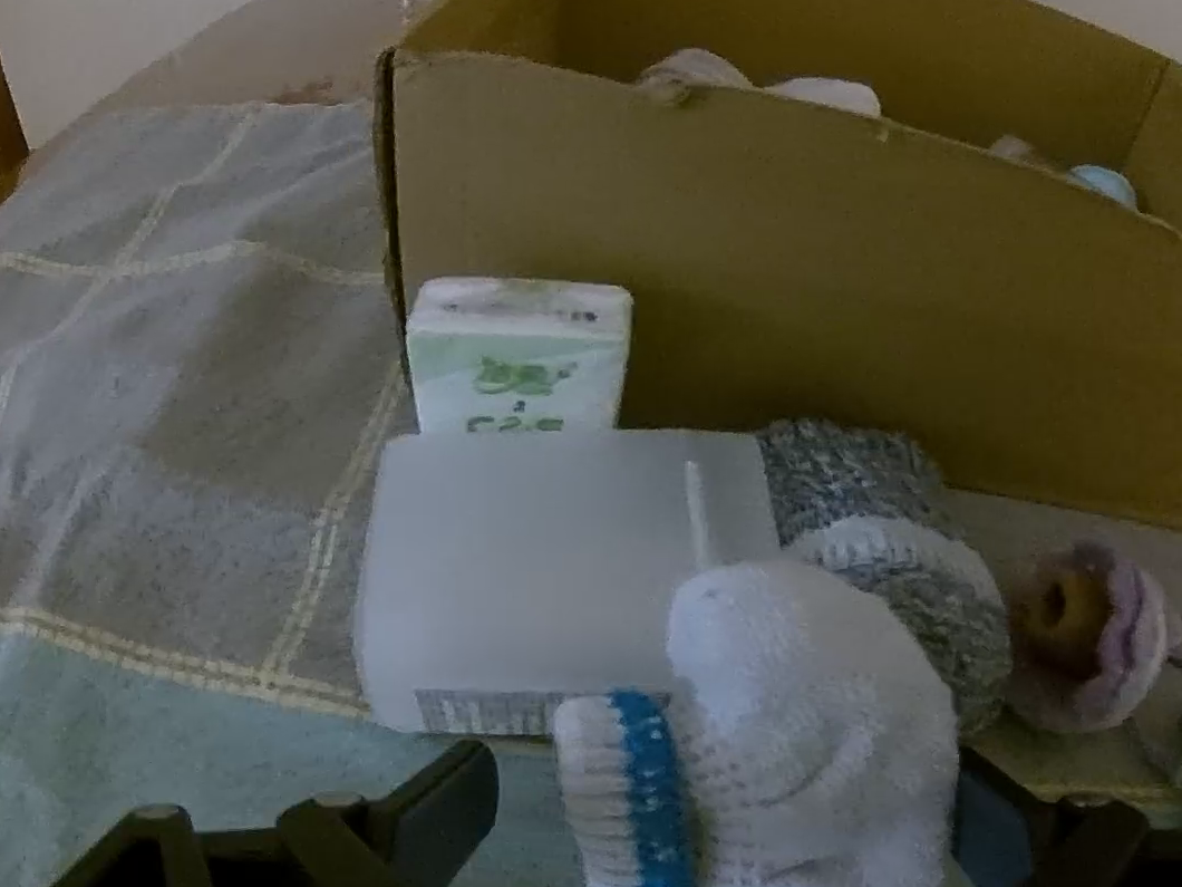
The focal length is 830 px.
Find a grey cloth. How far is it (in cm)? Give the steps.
Position in the image: (866, 485)
Endpoints: (782, 422), (1010, 663)
Apparent size = √((1010 − 782)² + (663 − 422)²) = 332 px
Physical size ≈ 7.6 cm
Distance from the camera = focal length × physical size / apparent size = 830 × 7.6 / 332 = 19.0 cm
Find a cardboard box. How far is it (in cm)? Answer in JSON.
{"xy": [1175, 364], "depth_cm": 18.6}
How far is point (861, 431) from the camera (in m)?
0.195
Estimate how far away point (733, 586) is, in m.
0.125
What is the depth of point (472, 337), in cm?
15.6
